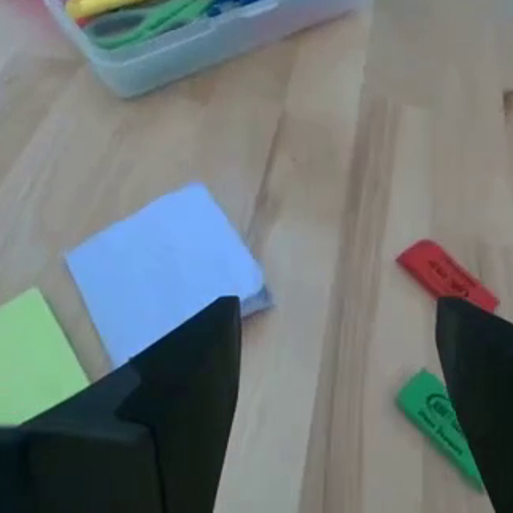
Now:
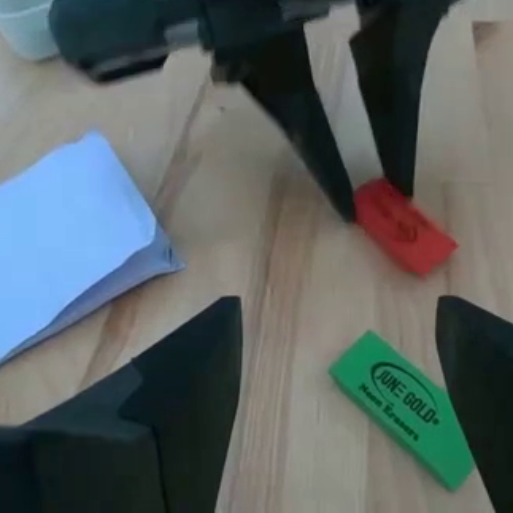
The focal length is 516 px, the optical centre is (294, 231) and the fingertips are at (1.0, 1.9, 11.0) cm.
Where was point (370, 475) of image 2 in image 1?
[426, 480]
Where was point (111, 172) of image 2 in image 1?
[216, 221]
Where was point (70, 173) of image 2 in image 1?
[179, 219]
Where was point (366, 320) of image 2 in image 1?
[421, 359]
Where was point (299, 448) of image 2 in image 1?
[374, 458]
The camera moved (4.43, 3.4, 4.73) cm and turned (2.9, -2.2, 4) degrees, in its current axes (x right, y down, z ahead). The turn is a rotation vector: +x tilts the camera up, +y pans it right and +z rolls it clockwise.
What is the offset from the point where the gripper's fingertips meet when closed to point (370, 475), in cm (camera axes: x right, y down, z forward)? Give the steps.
In image 1: (426, 480)
Lens distortion: small
Corrected for the turn = (426, 480) rotated by (-2.9, 2.2, -4) degrees = (470, 505)
Disparity in x = 470 - 370 = 100 px
Pixels from centre = 470 - 294 = 176 px
Depth = (focal length · move right - pixels from centre · move ahead) / disparity = (516 · 4.43 - 176 · 4.73) / 100 = (2285.88 - 832.48) / 100 = 1453.4 / 100 = 14.5 cm
Right of the camera = (x - centre x) · depth / focal length = (370 - 294) · 14.5 / 516 = 2.1 cm
Down from the camera = (y - centre y) · depth / focal length = (475 - 231) · 14.5 / 516 = 6.9 cm
Offset = (right, down, depth) - fingertips = (2.1, 6.9, 14.5) - (1.0, 1.9, 11.0) = (1.1, 5.0, 3.5) cm
Between the fingers? no
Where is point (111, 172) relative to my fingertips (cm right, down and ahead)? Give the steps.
In image 1: (216, 221)
Lens distortion: small
Corrected for the turn = (216, 221) rotated by (-2.9, 2.2, -4) degrees = (237, 252)
Disparity in x = 237 - 111 = 126 px
Pixels from centre = 237 - 294 = -57 px
Depth = (focal length · move right - pixels from centre · move ahead) / disparity = (516 · 4.43 - (-57) · 4.73) / 126 = (2285.88 - (-269.61)) / 126 = 2555.49 / 126 = 20.3 cm
Right of the camera = (x - centre x) · depth / focal length = (111 - 294) · 20.3 / 516 = -7.2 cm
Down from the camera = (y - centre y) · depth / focal length = (172 - 231) · 20.3 / 516 = -2.3 cm
Offset = (right, down, depth) - fingertips = (-7.2, -2.3, 20.3) - (1.0, 1.9, 11.0) = (-8.2, -4.2, 9.3) cm
Between the fingers? no
